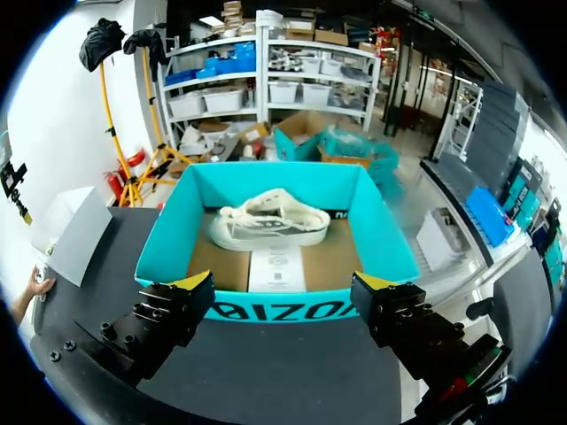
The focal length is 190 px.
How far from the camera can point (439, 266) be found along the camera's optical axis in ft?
3.046

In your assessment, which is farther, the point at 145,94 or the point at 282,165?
the point at 145,94

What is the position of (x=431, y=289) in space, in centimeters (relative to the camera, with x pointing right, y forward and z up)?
(102.6, 92.6, -55.8)

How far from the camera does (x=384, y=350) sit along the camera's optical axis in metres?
0.245

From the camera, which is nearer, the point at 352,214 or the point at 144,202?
the point at 352,214

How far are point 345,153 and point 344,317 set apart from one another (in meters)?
1.211

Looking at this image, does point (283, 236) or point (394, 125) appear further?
point (394, 125)

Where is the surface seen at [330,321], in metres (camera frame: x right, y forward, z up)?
(0.085, 0.299, -0.208)

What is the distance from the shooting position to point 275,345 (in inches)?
10.47

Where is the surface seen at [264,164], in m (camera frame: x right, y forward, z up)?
(-0.044, 0.386, 0.097)

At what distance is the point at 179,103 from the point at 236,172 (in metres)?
1.989

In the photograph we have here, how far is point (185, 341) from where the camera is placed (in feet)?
0.215

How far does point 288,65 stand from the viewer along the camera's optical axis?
4.684 ft

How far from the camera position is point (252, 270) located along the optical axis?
14.71 inches

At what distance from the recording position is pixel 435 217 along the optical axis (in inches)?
39.46

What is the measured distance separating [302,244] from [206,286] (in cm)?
33.2

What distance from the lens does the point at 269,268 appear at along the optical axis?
37.9 cm

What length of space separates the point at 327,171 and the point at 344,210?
0.123 m

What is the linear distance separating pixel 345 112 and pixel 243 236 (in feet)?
6.162

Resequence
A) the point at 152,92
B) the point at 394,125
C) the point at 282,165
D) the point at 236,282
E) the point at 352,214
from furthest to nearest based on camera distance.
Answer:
the point at 394,125
the point at 152,92
the point at 352,214
the point at 282,165
the point at 236,282

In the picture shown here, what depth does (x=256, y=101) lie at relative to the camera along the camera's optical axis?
5.638 ft

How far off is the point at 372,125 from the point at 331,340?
2.995 m

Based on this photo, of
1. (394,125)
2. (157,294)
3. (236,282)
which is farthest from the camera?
(394,125)
